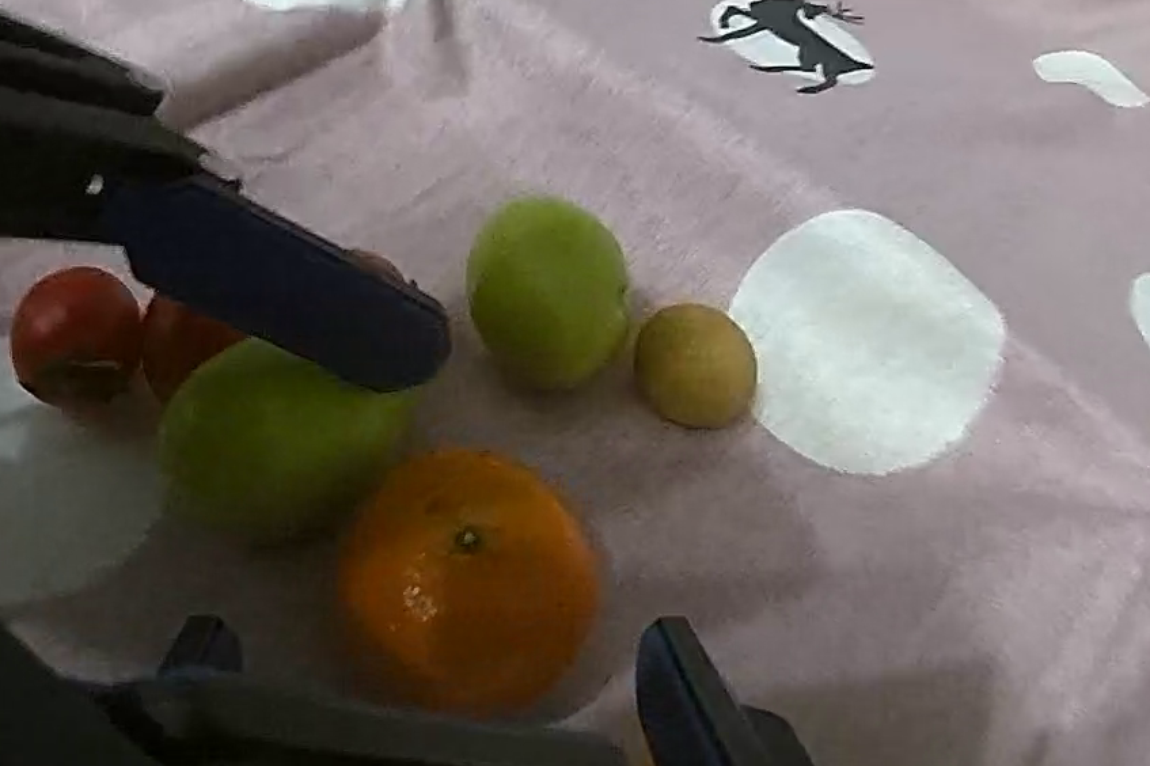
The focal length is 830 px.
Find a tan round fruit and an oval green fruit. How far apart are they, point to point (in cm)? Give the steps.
Tan round fruit: at (691, 355), depth: about 16.9 cm
Oval green fruit: at (549, 269), depth: about 16.6 cm
Offset in the image plane: about 3.5 cm
Depth offset = 16.9 - 16.6 = 0.3 cm
Distance = sqrt(offset in the image plane^2 + depth offset^2) = sqrt(3.5^2 + 0.3^2) = 3.5 cm
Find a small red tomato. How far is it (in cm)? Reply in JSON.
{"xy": [73, 330], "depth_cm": 15.3}
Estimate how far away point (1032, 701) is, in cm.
13.0
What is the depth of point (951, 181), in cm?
24.5
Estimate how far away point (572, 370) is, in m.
0.166
